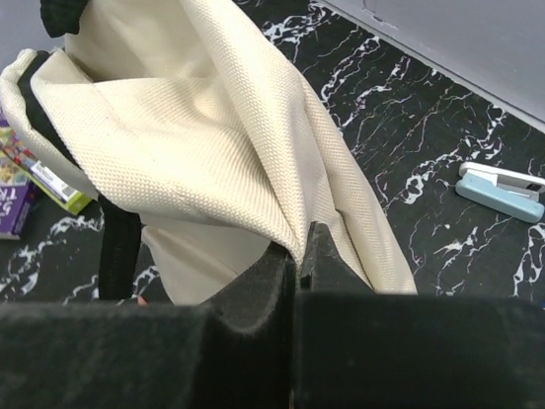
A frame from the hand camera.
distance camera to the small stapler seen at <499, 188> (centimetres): 52.2
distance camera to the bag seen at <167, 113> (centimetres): 14.3
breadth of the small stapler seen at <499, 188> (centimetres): 5.0
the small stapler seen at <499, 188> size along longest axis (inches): 3.8
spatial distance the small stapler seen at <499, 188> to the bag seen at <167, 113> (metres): 0.463
